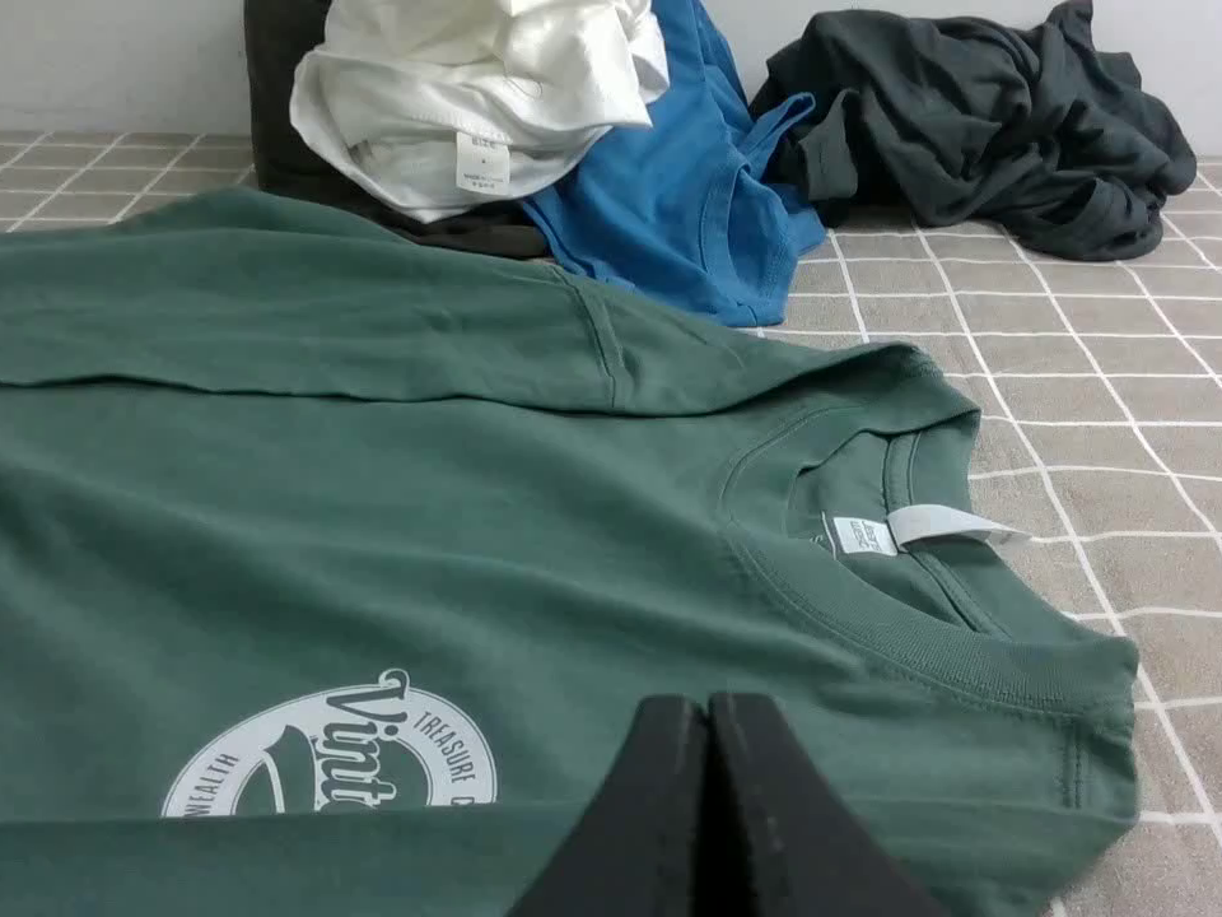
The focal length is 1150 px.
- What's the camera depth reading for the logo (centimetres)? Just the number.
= 31.7
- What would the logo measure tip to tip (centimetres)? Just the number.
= 7.4
